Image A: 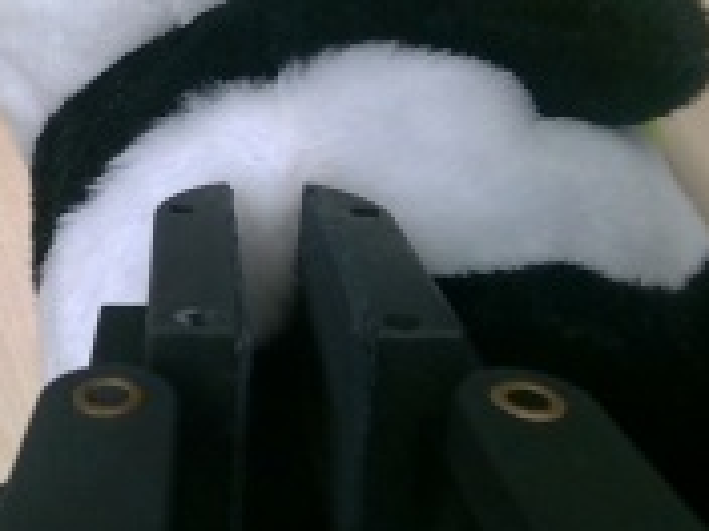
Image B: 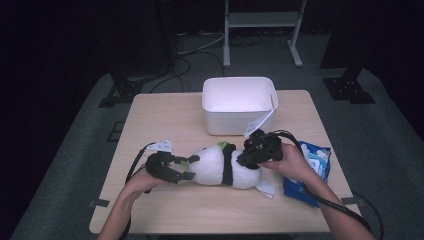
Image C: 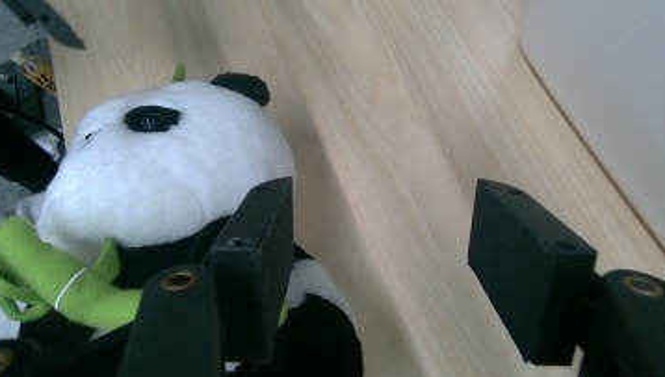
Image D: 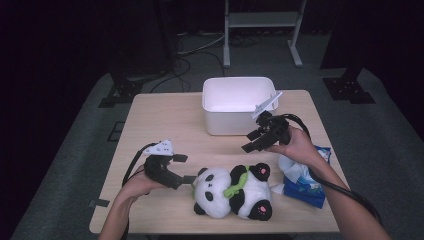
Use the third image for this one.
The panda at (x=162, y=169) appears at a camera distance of 0.177 m.
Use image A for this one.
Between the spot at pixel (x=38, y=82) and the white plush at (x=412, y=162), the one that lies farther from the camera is the spot at pixel (x=38, y=82).
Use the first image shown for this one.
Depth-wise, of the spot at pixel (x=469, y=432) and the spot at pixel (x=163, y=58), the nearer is the spot at pixel (x=469, y=432).
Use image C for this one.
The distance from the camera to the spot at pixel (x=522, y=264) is 0.079 m.
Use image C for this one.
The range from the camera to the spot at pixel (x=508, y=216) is 0.085 m.
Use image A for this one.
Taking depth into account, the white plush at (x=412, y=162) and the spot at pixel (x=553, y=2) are 0.028 m apart.
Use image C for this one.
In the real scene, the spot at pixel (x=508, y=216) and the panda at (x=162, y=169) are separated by 0.145 m, point to point.
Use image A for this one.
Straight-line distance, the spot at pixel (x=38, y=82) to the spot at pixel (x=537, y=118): 0.090 m.
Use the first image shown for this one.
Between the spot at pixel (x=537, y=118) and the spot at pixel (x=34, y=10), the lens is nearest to the spot at pixel (x=537, y=118).
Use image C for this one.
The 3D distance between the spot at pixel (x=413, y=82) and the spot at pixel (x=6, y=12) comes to 1.744 m.
